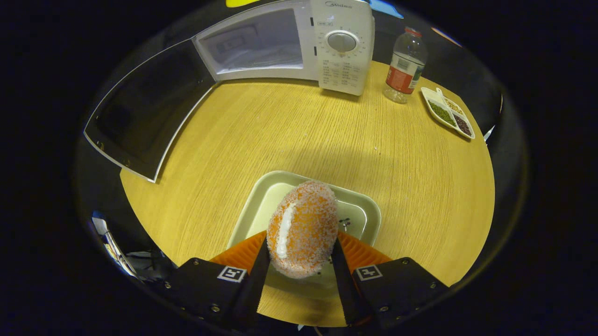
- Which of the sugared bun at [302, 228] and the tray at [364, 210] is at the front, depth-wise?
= sugared bun
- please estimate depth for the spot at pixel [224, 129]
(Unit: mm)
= 232
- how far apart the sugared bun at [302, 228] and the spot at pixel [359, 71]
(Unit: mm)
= 237
